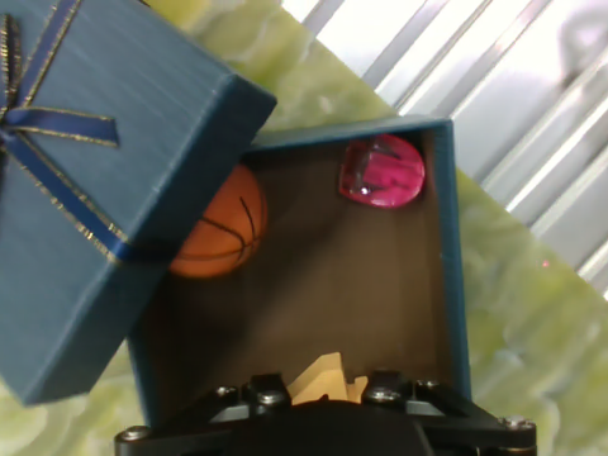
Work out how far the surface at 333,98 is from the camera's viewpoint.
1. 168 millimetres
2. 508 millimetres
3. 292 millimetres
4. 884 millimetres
3

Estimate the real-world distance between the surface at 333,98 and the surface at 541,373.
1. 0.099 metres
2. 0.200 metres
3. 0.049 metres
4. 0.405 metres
2

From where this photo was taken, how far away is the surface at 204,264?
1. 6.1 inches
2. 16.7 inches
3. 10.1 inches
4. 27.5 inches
3

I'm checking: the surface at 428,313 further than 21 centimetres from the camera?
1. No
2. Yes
2

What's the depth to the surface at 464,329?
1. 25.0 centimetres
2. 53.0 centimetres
1

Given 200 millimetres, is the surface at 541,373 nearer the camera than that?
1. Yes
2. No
2

